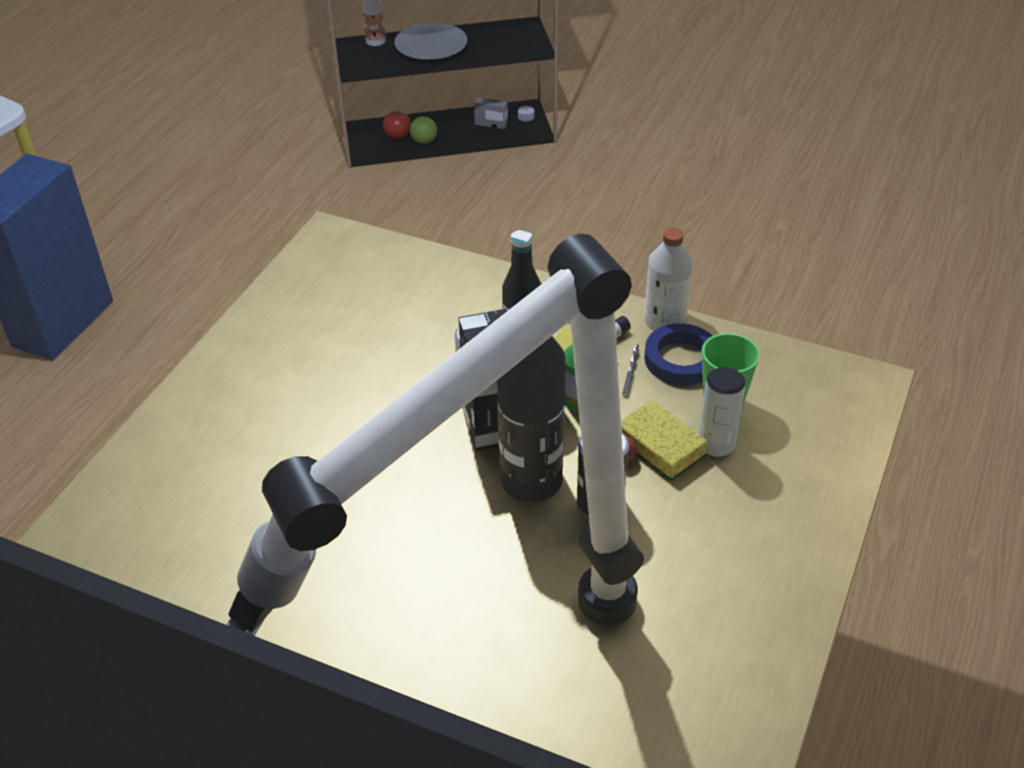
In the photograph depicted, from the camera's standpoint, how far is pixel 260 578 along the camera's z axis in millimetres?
1136

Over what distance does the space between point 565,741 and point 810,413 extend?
649mm

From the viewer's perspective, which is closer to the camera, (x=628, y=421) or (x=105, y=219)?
(x=628, y=421)

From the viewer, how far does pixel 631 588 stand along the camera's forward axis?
61.51 inches

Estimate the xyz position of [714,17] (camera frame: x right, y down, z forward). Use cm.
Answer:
(63.8, -115.4, 390.8)

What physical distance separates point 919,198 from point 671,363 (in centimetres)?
163.6

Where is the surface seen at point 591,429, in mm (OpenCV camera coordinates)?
(85, 48, 1320)

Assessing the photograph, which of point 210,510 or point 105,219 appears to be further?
point 105,219

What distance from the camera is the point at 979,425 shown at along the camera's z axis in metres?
2.64

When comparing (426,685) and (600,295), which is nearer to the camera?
(600,295)

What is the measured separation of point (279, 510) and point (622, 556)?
1.749ft

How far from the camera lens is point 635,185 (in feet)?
10.74

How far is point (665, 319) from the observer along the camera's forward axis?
193.2cm

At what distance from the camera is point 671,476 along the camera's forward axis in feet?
5.67

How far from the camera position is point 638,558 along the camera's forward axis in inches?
58.92

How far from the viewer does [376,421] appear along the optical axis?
3.625ft

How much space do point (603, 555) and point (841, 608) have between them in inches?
13.12
